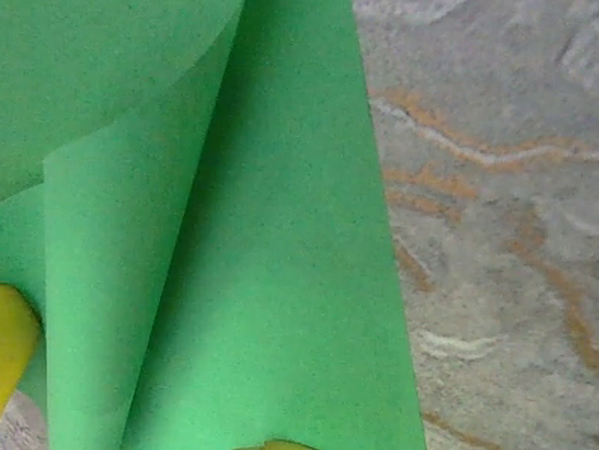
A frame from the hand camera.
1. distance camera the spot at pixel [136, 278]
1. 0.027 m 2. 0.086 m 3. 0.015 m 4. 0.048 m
2.
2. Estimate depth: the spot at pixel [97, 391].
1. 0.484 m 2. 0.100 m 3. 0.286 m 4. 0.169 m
2.
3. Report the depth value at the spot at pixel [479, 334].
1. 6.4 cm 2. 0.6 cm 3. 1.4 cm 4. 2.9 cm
1.
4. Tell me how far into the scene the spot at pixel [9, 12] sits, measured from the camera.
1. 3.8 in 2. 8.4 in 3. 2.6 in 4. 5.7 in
1.
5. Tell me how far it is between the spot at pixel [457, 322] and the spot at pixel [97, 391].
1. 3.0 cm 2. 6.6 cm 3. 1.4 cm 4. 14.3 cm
2.
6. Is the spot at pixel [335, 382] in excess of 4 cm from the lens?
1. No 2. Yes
2.
